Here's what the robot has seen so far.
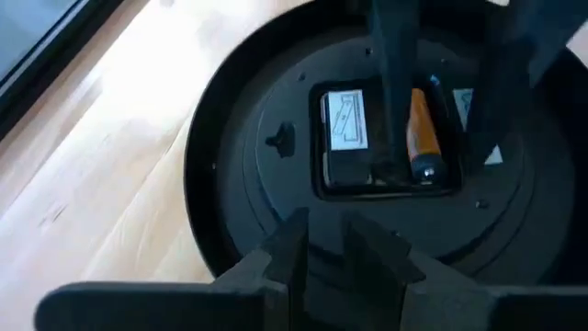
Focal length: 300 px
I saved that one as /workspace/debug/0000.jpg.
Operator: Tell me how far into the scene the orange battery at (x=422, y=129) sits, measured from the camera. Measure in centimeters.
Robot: 13.8 centimeters
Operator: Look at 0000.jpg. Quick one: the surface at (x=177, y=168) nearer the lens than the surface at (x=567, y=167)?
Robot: no
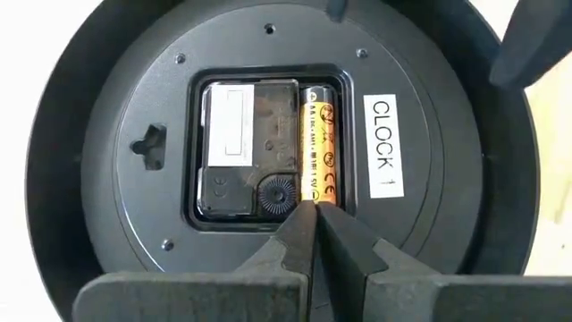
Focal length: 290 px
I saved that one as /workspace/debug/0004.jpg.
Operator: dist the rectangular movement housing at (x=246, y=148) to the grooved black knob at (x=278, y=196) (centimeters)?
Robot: 2.2 centimeters
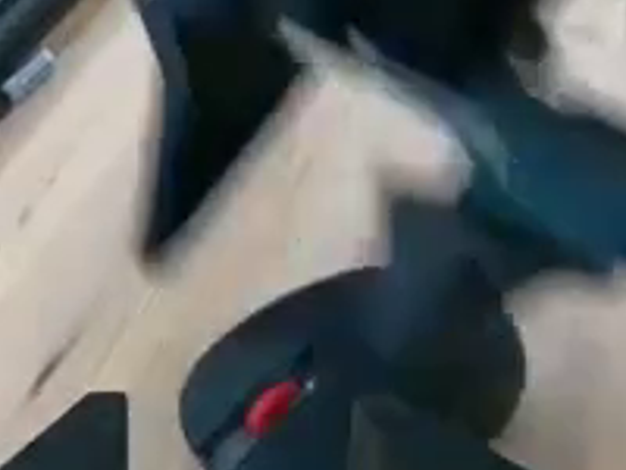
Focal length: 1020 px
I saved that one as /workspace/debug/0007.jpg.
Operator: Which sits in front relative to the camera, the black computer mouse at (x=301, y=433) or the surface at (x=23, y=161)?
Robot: the black computer mouse at (x=301, y=433)
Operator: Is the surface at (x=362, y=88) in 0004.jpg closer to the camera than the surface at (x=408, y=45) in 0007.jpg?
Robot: yes
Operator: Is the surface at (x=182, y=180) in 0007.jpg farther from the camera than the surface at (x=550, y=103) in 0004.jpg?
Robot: yes
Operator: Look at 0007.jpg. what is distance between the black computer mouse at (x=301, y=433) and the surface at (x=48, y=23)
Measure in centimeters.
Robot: 24.9 centimeters
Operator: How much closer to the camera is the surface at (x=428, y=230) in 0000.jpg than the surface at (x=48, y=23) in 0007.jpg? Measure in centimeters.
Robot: 30.4 centimeters
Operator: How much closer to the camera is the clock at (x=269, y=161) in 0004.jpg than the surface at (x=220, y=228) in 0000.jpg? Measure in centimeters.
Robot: 5.3 centimeters
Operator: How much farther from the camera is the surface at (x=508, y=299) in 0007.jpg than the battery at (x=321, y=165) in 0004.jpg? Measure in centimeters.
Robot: 12.9 centimeters
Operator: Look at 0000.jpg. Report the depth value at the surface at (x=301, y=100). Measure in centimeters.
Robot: 16.6 centimeters
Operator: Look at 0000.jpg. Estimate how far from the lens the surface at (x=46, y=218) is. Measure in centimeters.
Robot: 20.8 centimeters
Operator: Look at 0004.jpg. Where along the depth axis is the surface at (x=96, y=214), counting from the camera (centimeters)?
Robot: 11.5 centimeters
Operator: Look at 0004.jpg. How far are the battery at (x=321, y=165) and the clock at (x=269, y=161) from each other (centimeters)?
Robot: 1.9 centimeters
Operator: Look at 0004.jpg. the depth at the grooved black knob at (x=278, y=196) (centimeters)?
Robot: 10.4 centimeters
